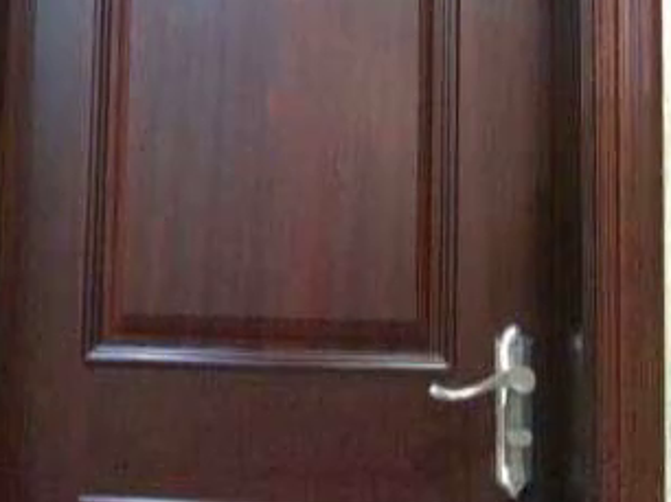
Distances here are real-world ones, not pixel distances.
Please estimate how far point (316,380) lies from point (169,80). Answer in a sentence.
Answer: The estimated distance from point (169,80) to point (316,380) is 33.4 cm.
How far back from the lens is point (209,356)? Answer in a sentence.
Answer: Point (209,356) is at a depth of 84.5 cm.
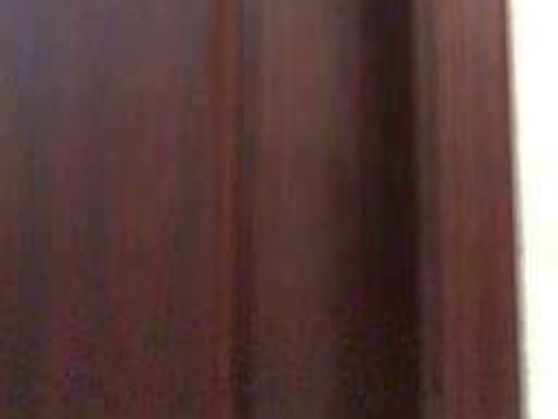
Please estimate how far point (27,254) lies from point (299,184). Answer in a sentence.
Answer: The estimated distance from point (299,184) to point (27,254) is 26.2 cm.
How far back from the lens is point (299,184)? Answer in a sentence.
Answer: Point (299,184) is at a depth of 69.3 cm.
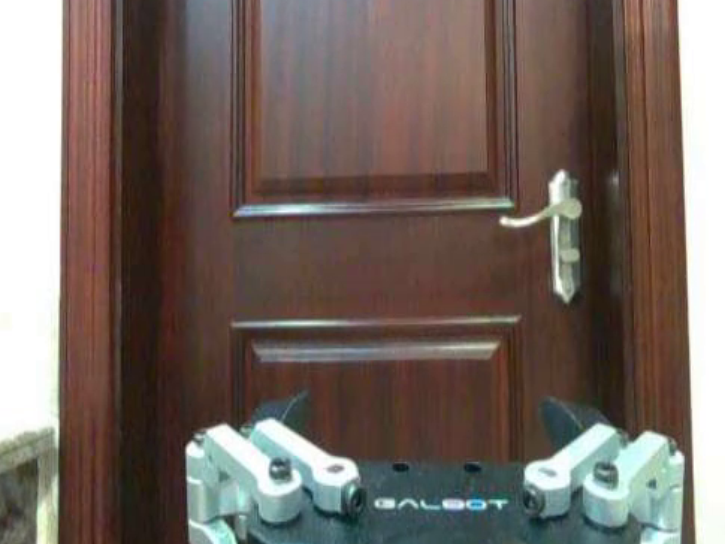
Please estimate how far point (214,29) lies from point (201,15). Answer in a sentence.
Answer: The estimated distance from point (201,15) to point (214,29) is 2.8 cm.
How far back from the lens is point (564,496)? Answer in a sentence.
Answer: Point (564,496) is at a depth of 12.3 cm.
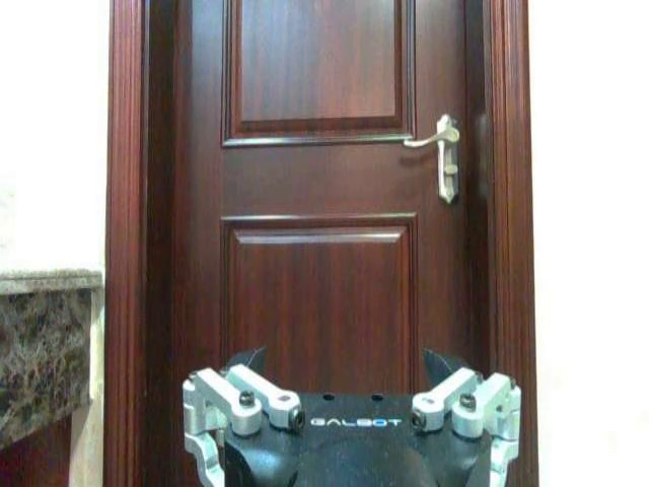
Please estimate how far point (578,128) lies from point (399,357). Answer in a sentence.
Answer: The estimated distance from point (399,357) to point (578,128) is 48.8 cm.
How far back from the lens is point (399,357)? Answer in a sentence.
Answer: Point (399,357) is at a depth of 72.3 cm.
